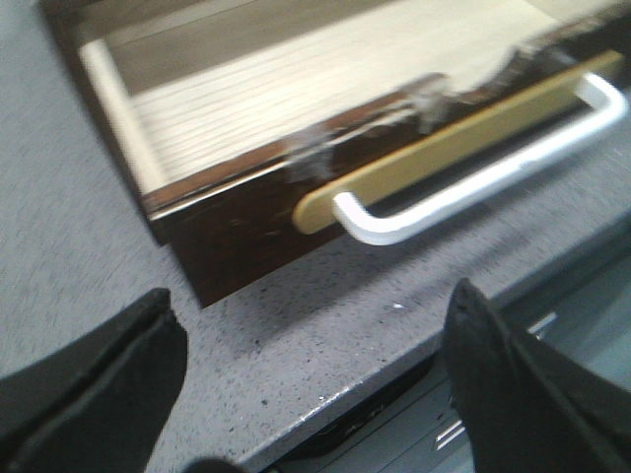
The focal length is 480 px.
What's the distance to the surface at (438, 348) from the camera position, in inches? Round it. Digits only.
14
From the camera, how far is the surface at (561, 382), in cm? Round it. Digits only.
7
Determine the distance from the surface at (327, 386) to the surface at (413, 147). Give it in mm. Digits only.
174
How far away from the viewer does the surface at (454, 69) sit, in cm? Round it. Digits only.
31
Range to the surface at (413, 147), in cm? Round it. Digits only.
22
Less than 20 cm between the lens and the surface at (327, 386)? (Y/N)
N
